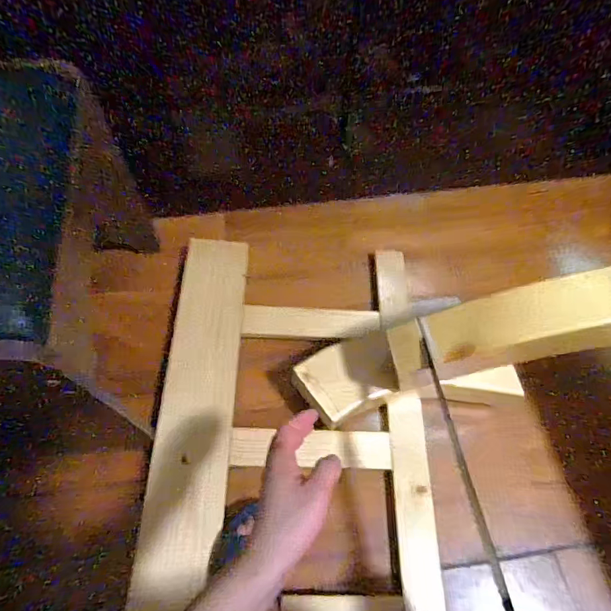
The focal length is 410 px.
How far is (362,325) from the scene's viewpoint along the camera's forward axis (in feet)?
2.515

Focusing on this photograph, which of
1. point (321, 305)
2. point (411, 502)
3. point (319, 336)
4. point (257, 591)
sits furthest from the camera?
point (321, 305)

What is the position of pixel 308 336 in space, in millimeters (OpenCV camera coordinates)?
(5, 59, 757)

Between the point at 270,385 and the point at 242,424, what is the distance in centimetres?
8.2

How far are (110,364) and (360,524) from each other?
0.482 m

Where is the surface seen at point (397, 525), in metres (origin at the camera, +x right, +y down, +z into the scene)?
(0.136, 0.325, 0.594)

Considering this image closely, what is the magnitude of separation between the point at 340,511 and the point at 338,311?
351 mm

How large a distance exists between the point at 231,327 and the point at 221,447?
8.53 inches

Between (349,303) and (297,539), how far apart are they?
564 millimetres

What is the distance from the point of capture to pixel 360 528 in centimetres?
60.4

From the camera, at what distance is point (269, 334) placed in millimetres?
743

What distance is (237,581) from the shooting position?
0.299 m

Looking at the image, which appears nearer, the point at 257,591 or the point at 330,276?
the point at 257,591

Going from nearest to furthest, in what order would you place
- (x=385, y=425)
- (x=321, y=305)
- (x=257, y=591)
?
1. (x=257, y=591)
2. (x=385, y=425)
3. (x=321, y=305)

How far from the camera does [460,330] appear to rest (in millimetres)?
802

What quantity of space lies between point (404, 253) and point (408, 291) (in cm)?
7.7

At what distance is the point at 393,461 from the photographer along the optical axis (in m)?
0.635

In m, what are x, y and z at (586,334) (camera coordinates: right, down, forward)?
(0.436, 0.046, 0.644)

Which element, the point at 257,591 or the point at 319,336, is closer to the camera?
the point at 257,591

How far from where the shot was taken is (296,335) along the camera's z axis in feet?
2.477

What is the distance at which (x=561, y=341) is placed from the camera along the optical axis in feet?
2.205

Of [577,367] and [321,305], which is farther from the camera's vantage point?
[321,305]

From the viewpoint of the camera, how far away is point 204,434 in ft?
2.100
